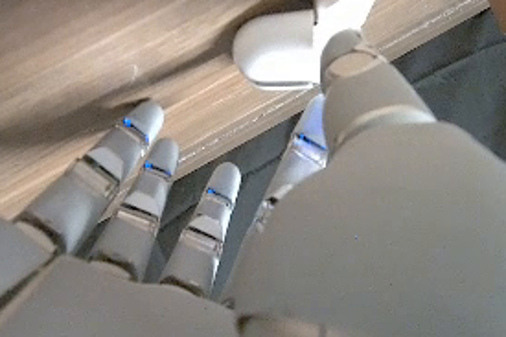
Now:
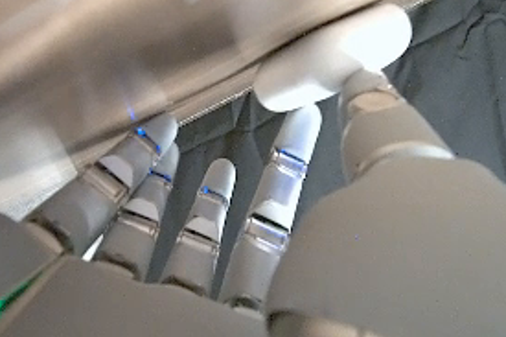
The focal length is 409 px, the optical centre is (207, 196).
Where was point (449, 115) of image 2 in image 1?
hidden
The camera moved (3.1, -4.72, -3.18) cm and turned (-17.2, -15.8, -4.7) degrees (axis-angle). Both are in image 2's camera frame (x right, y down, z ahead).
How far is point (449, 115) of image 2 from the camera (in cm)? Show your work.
Match in image 1: hidden, so can't triangulate
Depth by eye ≈ 70.1 cm
